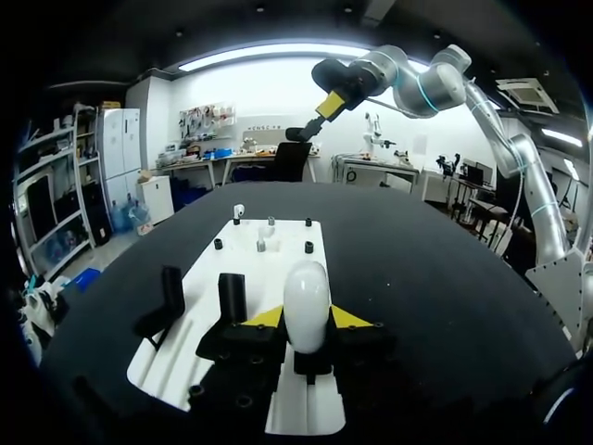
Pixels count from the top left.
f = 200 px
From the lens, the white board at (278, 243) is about 0.262 m away.
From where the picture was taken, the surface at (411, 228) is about 0.352 m away.
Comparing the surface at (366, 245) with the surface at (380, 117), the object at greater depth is the surface at (380, 117).
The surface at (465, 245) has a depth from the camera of 0.296 m.
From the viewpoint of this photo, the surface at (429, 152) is 2.692 m away.
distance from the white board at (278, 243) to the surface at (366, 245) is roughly 0.129 m
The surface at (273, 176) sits 2.010 m from the camera.
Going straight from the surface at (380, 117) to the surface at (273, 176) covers 2.008 m.
